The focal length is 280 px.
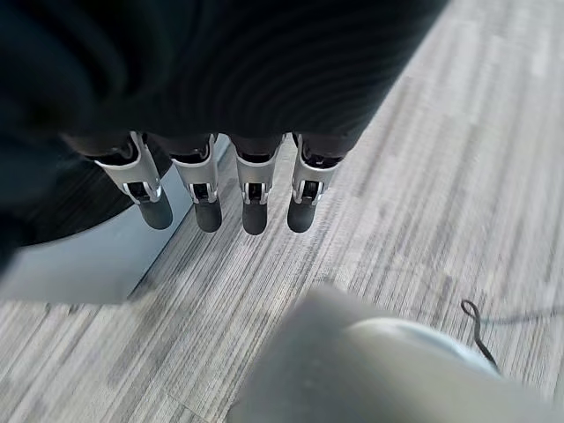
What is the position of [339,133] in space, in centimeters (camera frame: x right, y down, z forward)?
(2.0, -2.6, 7.9)

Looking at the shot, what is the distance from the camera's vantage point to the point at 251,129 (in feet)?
0.224

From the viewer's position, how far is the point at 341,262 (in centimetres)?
56.2

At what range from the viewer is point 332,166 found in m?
0.116

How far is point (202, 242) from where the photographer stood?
61.3cm

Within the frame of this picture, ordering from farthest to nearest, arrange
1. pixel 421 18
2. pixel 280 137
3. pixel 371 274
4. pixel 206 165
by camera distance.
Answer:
pixel 371 274, pixel 206 165, pixel 280 137, pixel 421 18

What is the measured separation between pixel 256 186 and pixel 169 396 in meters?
0.562

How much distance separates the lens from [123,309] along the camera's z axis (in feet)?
1.953

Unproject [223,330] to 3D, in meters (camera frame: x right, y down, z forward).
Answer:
(-0.091, 0.208, 0.557)

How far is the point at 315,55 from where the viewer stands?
0.169 ft

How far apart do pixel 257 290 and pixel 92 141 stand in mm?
519

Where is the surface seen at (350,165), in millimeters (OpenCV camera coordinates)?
(179, -133, 612)

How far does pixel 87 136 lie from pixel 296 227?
12.4 cm

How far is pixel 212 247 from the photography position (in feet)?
1.993

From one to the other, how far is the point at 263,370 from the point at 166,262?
0.301 metres

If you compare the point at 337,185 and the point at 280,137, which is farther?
the point at 337,185

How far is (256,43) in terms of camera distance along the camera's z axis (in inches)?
1.87

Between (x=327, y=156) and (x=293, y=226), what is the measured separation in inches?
3.18

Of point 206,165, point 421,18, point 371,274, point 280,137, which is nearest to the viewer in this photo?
point 421,18

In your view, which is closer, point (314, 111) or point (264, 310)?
point (314, 111)

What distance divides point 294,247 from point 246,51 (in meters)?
0.543

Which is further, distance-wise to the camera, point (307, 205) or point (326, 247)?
point (326, 247)

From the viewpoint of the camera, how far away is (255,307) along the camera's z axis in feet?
1.829
